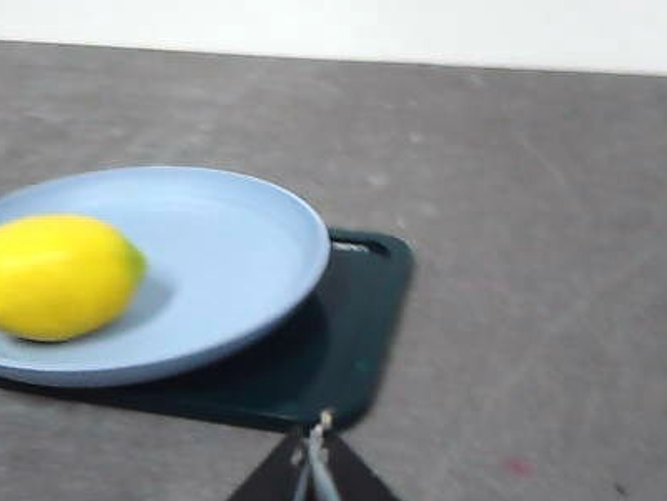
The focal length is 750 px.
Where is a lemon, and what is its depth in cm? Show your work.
Pixel: (49, 278)
Edge pixels: (50, 215), (50, 340)
Apparent span = 340 - 215 = 125 px
True span ~ 5.6 cm
Depth = focal length * true span / apparent span = 750 * 5.6 / 125 = 33.6 cm
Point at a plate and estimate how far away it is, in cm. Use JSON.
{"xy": [237, 250], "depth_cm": 41.1}
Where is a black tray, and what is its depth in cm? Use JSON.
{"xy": [321, 362], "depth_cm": 34.0}
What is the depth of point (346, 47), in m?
0.747
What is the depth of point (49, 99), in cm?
66.1
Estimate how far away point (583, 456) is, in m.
0.295
